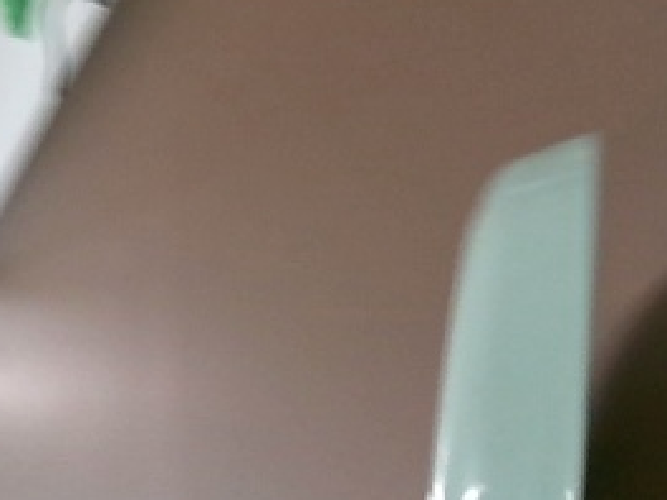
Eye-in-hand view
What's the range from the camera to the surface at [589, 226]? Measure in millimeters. Close to 171 mm.
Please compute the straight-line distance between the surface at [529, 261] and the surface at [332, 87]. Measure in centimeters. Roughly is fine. Around 32 cm.
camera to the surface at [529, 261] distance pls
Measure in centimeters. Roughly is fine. That's 17 cm.
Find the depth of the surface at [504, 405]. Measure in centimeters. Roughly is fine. About 16 cm from the camera.
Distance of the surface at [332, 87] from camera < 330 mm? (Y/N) N.
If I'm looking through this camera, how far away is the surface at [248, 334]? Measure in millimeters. It's 518 mm away.
